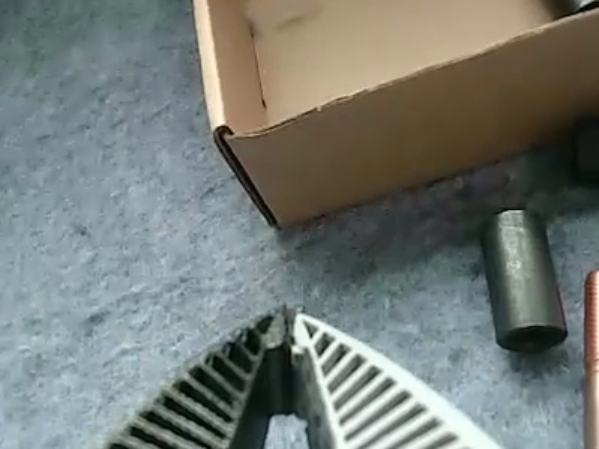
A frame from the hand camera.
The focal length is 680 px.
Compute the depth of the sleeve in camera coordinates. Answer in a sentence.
The distance from the camera to the sleeve is 173 mm.
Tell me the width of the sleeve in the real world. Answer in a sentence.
The width of the sleeve is 17 mm.
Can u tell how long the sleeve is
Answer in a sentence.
Based on the photo, the length of the sleeve is estimated at 37 mm.
